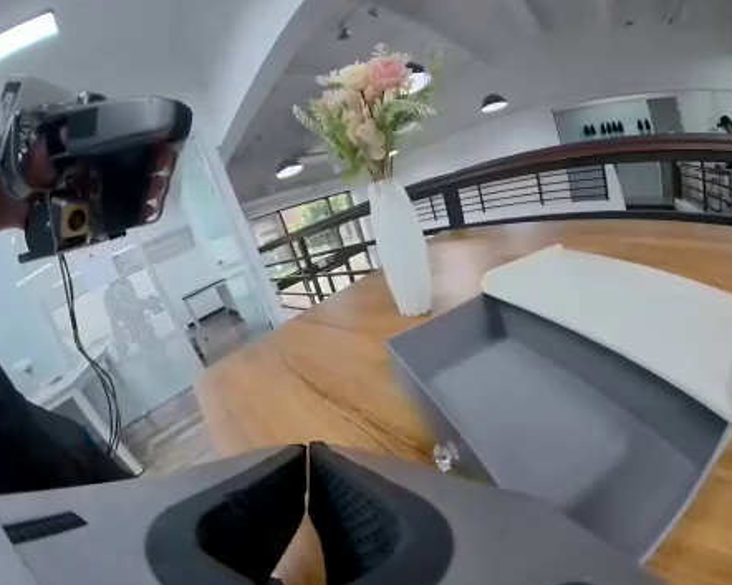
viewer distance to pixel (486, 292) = 0.27m.
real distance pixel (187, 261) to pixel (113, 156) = 3.60m.
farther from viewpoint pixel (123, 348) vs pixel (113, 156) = Pixel (123, 348).
